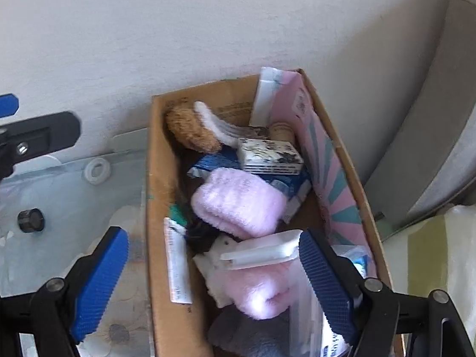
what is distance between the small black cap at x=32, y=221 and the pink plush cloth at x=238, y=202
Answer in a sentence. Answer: Going straight from the small black cap at x=32, y=221 to the pink plush cloth at x=238, y=202 covers 30.5 centimeters.
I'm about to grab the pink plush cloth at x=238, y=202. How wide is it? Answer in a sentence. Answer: The real width of the pink plush cloth at x=238, y=202 is roughly 7.7 centimeters.
